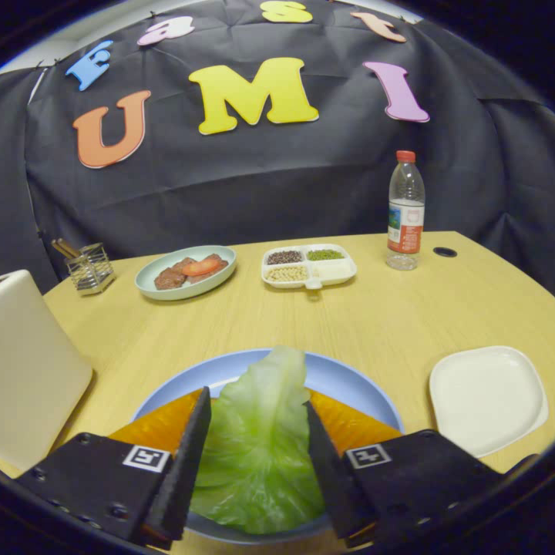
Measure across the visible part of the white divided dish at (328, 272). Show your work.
Real span: about 17.0 cm
Opposite edges: (261, 266), (356, 266)
Apparent span = 356 - 261 = 95 px
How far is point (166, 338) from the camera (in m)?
0.307
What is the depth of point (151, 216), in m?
0.698
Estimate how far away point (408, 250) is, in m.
0.380
